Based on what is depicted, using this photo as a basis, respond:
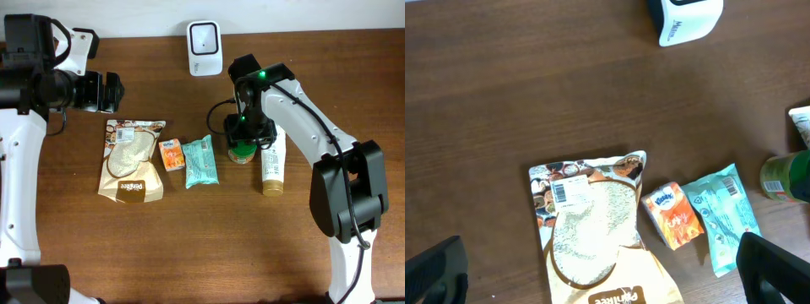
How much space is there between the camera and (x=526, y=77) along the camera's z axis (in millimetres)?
389

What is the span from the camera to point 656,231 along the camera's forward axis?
14.66 inches

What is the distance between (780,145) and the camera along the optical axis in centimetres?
41.5

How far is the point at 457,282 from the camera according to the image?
8.8cm

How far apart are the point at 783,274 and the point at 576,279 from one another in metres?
0.307

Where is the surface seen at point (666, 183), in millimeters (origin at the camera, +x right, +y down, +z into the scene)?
(82, 44, 386)

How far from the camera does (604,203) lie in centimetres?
34.8

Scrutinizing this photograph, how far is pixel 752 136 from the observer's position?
1.353 feet

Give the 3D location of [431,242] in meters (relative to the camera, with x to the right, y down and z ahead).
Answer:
(-0.221, 0.113, 0.338)

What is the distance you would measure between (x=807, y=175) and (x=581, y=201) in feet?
0.871

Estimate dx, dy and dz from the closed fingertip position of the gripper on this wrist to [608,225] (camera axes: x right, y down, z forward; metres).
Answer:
(0.003, 0.059, 0.248)

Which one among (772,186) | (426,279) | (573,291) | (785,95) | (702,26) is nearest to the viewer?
(426,279)

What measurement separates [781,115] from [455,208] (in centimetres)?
48.8

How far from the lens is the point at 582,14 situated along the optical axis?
415 mm

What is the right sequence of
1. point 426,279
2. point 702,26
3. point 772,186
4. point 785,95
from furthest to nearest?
point 785,95 > point 702,26 > point 772,186 > point 426,279

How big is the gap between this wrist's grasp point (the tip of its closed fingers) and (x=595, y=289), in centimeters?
27.7

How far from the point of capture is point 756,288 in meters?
0.086

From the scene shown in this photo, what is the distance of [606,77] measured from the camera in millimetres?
402

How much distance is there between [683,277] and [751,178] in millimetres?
172

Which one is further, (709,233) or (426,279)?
(709,233)

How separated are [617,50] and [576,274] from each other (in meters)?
0.317

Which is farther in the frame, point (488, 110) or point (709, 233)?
point (488, 110)

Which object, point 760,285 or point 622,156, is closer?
point 760,285

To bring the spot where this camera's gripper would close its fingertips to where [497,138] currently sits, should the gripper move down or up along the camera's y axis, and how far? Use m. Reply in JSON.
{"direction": "up", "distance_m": 0.052}

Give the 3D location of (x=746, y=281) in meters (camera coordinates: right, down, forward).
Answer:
(0.046, 0.043, 0.091)

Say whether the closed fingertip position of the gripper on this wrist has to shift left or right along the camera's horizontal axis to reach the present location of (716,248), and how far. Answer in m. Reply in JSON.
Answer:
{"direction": "right", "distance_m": 0.142}

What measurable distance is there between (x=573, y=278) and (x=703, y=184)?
21.0 centimetres
